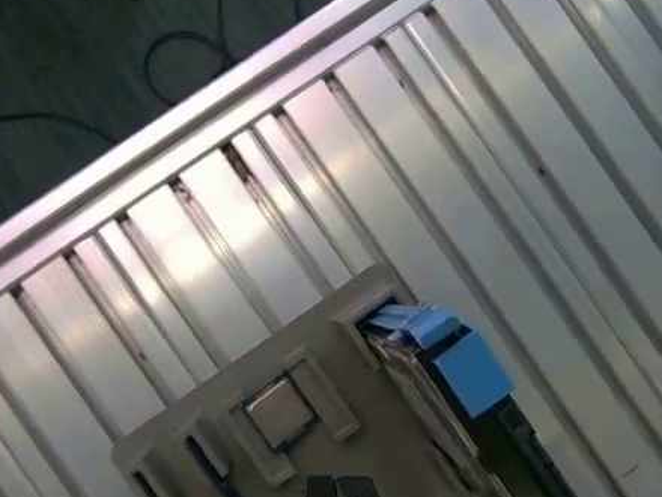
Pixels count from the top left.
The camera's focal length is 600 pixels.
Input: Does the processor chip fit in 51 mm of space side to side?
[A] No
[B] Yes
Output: B
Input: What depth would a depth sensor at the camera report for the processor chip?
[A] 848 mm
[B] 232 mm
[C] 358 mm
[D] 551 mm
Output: C
